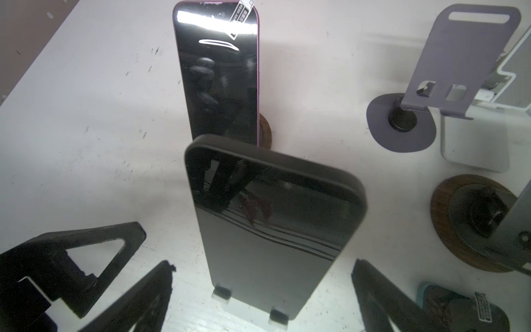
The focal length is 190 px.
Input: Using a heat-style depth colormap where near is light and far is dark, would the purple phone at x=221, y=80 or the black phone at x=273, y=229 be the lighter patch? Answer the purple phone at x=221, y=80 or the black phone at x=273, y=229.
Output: The black phone
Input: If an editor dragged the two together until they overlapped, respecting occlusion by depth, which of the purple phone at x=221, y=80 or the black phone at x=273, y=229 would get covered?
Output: The purple phone
